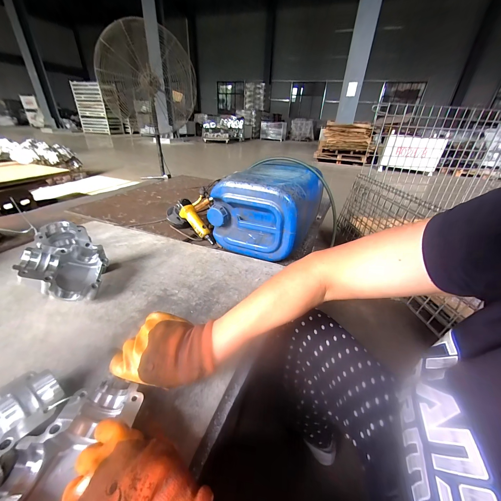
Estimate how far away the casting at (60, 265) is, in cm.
50.5
